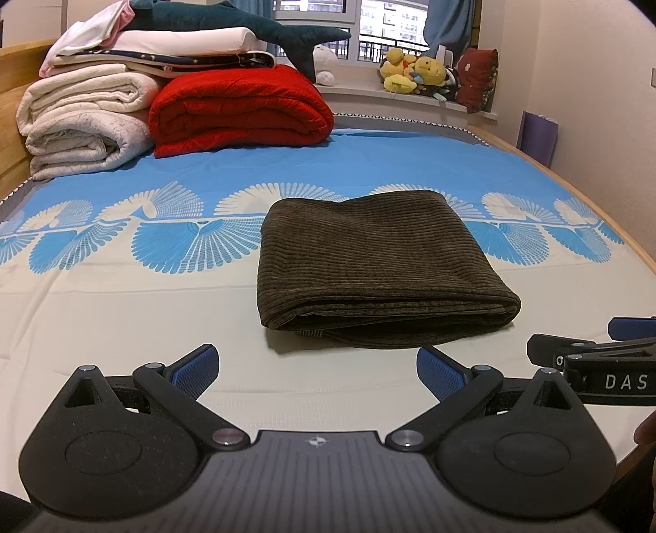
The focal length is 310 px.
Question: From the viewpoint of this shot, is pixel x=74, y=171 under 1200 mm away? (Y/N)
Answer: Y.

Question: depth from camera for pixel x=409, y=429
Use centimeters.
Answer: Measured from the camera, pixel x=409, y=429 is 6.2 cm away.

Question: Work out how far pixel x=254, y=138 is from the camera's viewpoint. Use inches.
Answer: In camera coordinates, pixel x=254, y=138 has a depth of 34.1 in.

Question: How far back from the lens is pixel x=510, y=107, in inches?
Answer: Along the camera's viewing axis, pixel x=510, y=107 is 49.1 in out.

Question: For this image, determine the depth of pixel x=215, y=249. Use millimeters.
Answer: Along the camera's viewing axis, pixel x=215, y=249 is 466 mm out.

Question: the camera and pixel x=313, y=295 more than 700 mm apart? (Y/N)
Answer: N.

